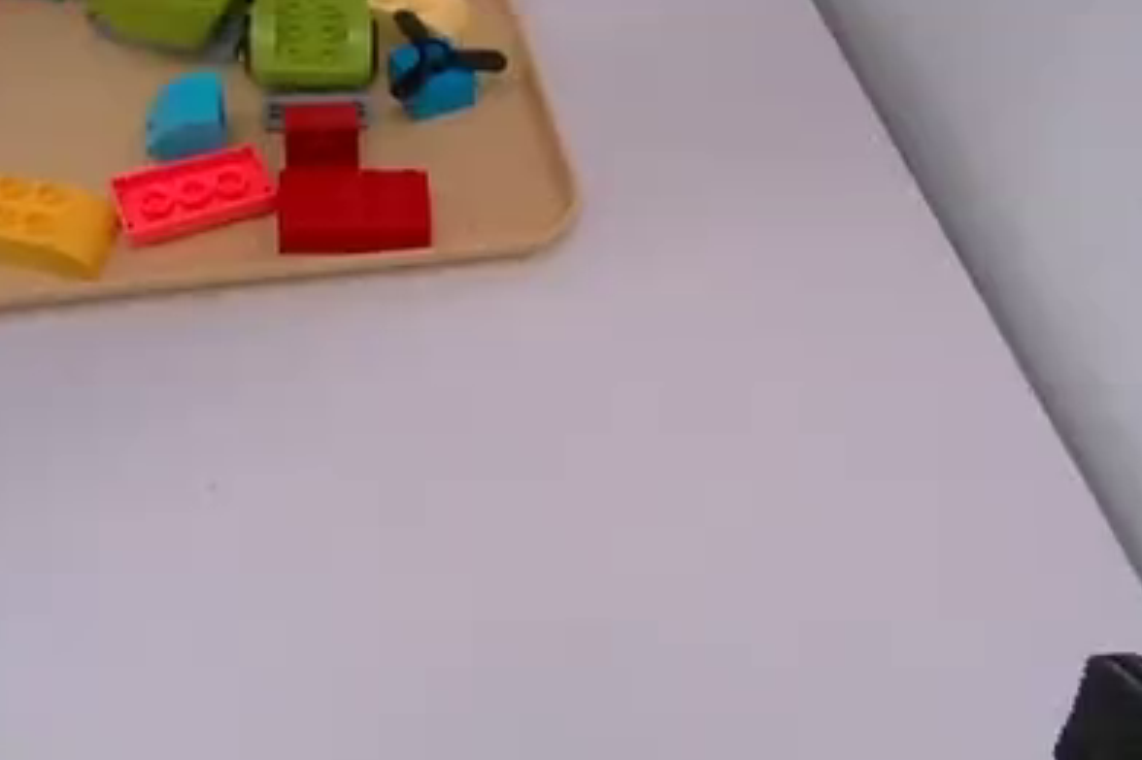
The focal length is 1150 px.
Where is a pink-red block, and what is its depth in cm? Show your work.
Location: (173, 199)
Edges: (119, 215), (265, 174)
Span in pixels = √((265 − 119)² + (215 − 174)²) = 152 px
Real span ≈ 6.3 cm
Depth = focal length × real span ÷ span in pixels = 1150 × 6.3 ÷ 152 = 47.7 cm
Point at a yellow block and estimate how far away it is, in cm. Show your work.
Location: (56, 228)
Edges: (24, 265), (40, 182)
Span in pixels = √((40 − 24)² + (265 − 182)²) = 85 px
Real span ≈ 3.5 cm
Depth = focal length × real span ÷ span in pixels = 1150 × 3.5 ÷ 85 = 47.4 cm
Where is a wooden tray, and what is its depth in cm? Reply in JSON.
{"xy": [10, 82], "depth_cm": 52.2}
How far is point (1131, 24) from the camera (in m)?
0.460
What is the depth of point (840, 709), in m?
0.405
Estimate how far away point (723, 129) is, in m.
0.572
